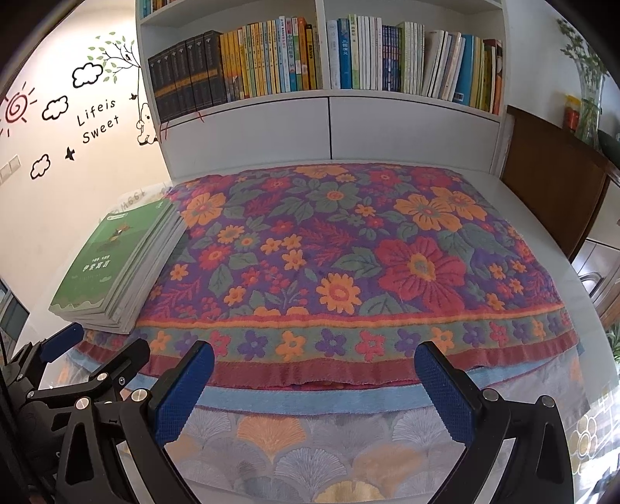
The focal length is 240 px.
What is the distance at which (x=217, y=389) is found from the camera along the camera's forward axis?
0.613 ft

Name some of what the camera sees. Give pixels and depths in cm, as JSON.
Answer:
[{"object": "white bookshelf", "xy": [329, 113], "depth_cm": 48.8}]

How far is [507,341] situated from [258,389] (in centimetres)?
25.7

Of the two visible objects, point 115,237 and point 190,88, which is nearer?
point 115,237

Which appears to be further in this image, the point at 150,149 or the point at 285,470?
the point at 150,149

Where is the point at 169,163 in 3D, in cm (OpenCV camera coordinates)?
(-43.5, -34.0, 57.5)

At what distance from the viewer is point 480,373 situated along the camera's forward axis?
0.565ft

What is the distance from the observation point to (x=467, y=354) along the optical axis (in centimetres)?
18.8

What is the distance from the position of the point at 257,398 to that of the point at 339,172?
450mm

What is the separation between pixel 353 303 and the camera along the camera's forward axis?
0.245 m

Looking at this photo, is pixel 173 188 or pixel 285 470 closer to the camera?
pixel 285 470

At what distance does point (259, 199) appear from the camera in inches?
16.34

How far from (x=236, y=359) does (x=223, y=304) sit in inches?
2.88

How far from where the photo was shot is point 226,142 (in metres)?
0.540

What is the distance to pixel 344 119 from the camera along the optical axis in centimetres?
49.4

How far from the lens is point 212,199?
433mm

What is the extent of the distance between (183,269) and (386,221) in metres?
0.302

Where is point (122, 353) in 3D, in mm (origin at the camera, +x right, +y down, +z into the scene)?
(-113, 47, 103)
